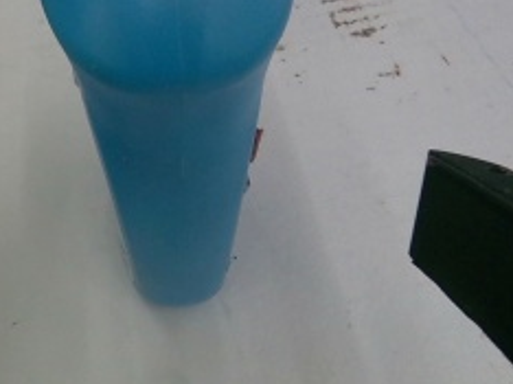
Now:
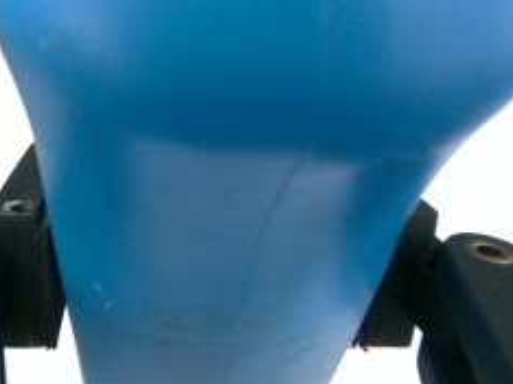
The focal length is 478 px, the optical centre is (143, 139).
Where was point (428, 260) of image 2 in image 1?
on the gripper
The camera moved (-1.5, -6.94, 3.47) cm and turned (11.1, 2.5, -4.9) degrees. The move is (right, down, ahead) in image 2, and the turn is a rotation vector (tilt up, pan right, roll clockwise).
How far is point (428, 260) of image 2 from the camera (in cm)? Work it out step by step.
Same point in image 1: it moves with the camera, so can't triangulate
Depth by eye ≈ 7.6 cm
